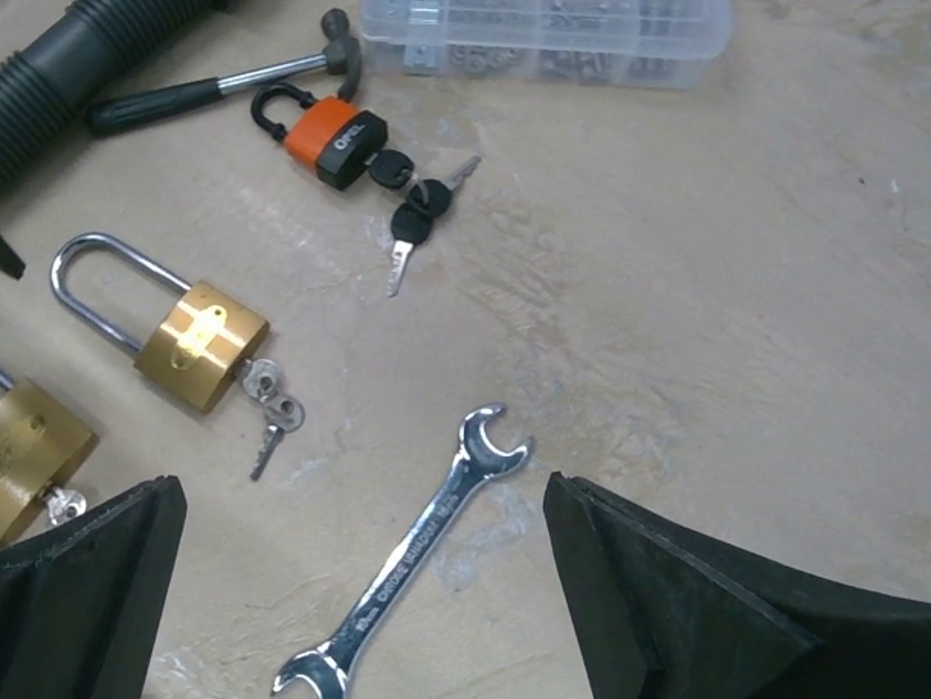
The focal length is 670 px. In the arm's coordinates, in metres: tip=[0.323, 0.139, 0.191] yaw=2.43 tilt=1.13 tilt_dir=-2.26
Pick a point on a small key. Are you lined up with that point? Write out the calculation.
Small key: at (283, 409)
Spot straight below the gripper: (383, 564)
Error right in the image ~ -0.049 m
Error up in the image ~ 0.075 m
Image right, in the arm's axes = (cos(yaw), sin(yaw)) = (cos(2.43), sin(2.43)) = (-0.757, 0.653)
Image up, in the arm's axes = (-sin(yaw), cos(yaw)) = (-0.653, -0.757)
Move = error right * image right + error up * image up = -0.049 * (-0.757, 0.653) + 0.075 * (-0.653, -0.757) = (-0.012, -0.089) m
Goal = tip + move = (0.323, 0.139) + (-0.012, -0.089) = (0.311, 0.050) m
Distance to move = sqrt((-0.012)**2 + (-0.089)**2) = 0.090 m
Lined up (within 0.02 m)? 0.090 >= 0.02, so no
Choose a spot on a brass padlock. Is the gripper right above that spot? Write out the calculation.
Brass padlock: at (17, 455)
Spot straight below the gripper: (383, 564)
Error right in the image ~ -0.175 m
Error up in the image ~ 0.051 m
Image right, in the arm's axes = (cos(yaw), sin(yaw)) = (cos(2.43), sin(2.43)) = (-0.757, 0.653)
Image up, in the arm's axes = (-sin(yaw), cos(yaw)) = (-0.653, -0.757)
Move = error right * image right + error up * image up = -0.175 * (-0.757, 0.653) + 0.051 * (-0.653, -0.757) = (0.099, -0.153) m
Goal = tip + move = (0.323, 0.139) + (0.099, -0.153) = (0.422, -0.014) m
Distance to move = sqrt(0.099**2 + (-0.153)**2) = 0.182 m
Lined up (within 0.02 m)? 0.182 >= 0.02, so no
